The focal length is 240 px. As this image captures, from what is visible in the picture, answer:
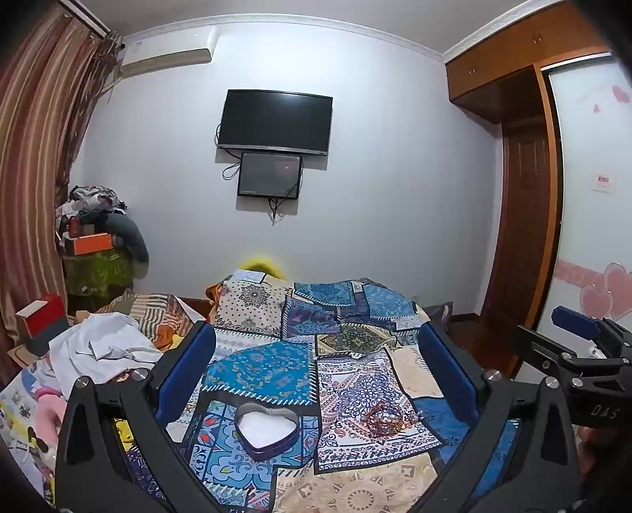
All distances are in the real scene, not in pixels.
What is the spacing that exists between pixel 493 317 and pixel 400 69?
233.9cm

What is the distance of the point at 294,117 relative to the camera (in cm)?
140.9

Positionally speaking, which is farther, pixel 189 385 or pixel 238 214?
pixel 238 214

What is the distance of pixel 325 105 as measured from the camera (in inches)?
55.90

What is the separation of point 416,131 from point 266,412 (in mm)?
1970

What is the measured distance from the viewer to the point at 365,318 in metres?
0.846

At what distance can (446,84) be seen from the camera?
1.560 meters

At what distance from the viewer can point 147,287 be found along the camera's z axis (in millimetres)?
1536

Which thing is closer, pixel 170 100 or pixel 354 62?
pixel 170 100

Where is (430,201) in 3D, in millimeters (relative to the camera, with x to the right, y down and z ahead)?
(902, -424, 1748)

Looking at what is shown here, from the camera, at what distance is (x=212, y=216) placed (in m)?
1.527

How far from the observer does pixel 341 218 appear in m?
1.670

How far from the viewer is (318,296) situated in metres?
0.967

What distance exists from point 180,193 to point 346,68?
5.023 feet

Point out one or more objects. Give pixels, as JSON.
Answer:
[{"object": "bed", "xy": [356, 485]}]

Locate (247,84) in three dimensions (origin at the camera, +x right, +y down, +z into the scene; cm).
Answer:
(-49.3, -120.5, 136.4)

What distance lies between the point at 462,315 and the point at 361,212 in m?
1.518

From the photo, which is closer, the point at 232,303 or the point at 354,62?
the point at 232,303
